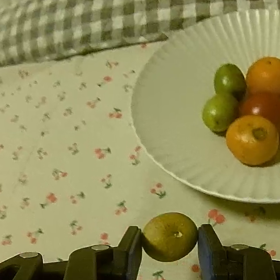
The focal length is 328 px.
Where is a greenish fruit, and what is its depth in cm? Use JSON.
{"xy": [170, 236], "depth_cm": 13.0}
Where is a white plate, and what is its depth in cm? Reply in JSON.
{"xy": [180, 115], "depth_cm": 26.3}
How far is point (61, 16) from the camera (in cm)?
40.8
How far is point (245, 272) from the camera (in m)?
0.09
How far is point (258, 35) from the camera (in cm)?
29.5
